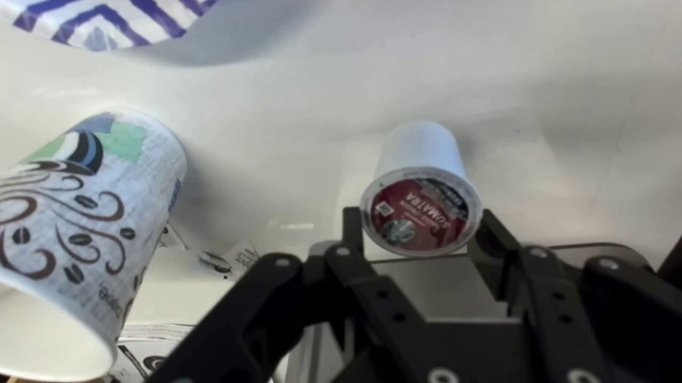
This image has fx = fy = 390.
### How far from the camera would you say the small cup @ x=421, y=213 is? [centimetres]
15.4 cm

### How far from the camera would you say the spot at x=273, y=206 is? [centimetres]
25.3 cm

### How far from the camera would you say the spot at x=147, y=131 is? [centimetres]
20.6 cm

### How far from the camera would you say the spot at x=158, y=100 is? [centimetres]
20.5 cm

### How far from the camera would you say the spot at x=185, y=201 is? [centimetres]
25.5 cm

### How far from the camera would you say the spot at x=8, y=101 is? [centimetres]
21.4 cm

